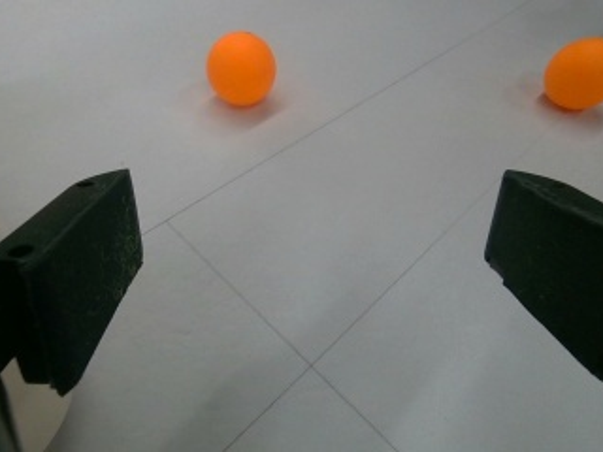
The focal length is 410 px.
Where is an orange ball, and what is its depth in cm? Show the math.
Pixel: (586, 70)
Endpoints: (570, 43), (600, 102)
Size in the image = √((600 - 570)² + (102 - 43)²) = 66 px
True size ≈ 3.8 cm
Distance = focal length · true size / size in the image = 410 · 3.8 / 66 = 23.6 cm
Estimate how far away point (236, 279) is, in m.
0.167
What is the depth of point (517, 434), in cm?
13.3
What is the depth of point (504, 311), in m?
0.162
